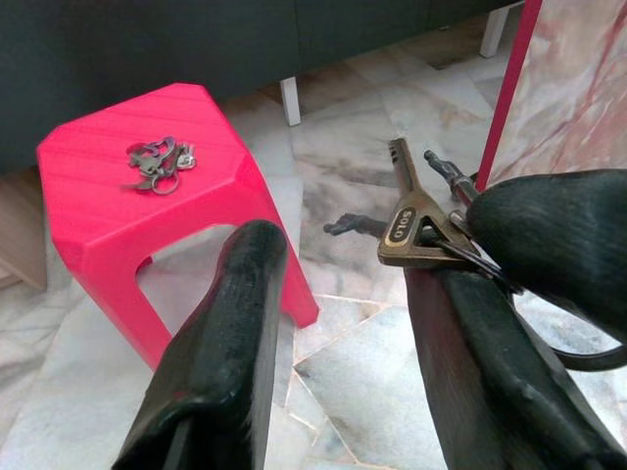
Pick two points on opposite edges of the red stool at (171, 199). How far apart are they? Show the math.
Real size: about 27.3 cm
Endpoints: (72, 271), (245, 148)
Apparent size = sqrt((245 - 72)^2 + (271 - 148)^2) = 212 px
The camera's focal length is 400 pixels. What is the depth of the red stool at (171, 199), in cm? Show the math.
Distance from the camera = focal length * real size / apparent size = 400 * 27.3 / 212 = 51.5 cm
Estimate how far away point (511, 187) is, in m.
0.079
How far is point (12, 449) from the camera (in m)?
0.763
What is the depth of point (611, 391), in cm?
74.1
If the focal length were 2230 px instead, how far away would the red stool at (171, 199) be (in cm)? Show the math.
Distance from the camera = focal length * real size / apparent size = 2230 * 27.3 / 212 = 287.2 cm
